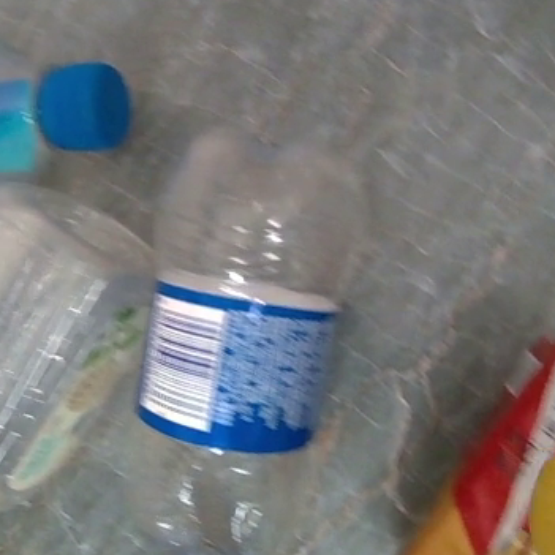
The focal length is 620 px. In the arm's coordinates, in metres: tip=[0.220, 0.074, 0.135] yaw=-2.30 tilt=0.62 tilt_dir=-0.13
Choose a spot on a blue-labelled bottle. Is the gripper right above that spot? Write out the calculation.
Blue-labelled bottle: at (239, 356)
Spot straight below the gripper: (362, 377)
Error right in the picture ≈ -0.023 m
Error up in the picture ≈ 0.012 m
Picture right, in the arm's axes = (cos(yaw), sin(yaw)) = (cos(-2.30), sin(-2.30)) = (-0.666, -0.746)
Picture up, in the arm's axes = (-sin(yaw), cos(yaw)) = (0.746, -0.666)
Move = error right * picture right + error up * picture up = -0.023 * (-0.666, -0.746) + 0.012 * (0.746, -0.666) = (0.024, 0.009) m
New position = tip + move = (0.220, 0.074) + (0.024, 0.009) = (0.244, 0.083) m
Distance to move = sqrt(0.024^2 + 0.009^2) = 0.026 m
Lined up (within 0.02 m)? 0.026 >= 0.02, so no
